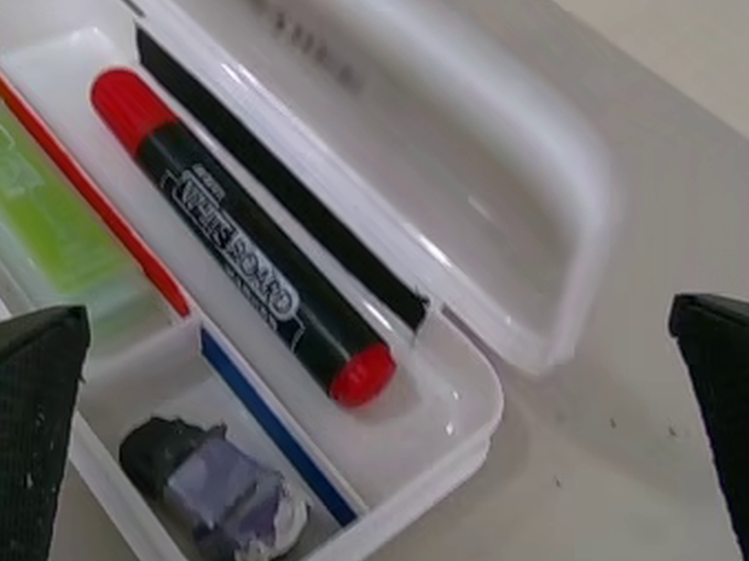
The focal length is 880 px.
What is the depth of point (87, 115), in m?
0.254
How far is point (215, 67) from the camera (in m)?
0.255
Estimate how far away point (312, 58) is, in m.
0.231
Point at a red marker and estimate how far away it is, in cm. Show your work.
Pixel: (330, 336)
Endpoints: (216, 255), (263, 212)
Span in the image = √((263 - 216)² + (255 - 212)²) = 64 px
Real span ≈ 1.6 cm
Distance from the camera = focal length · real span / span in the image = 880 · 1.6 / 64 = 22.0 cm
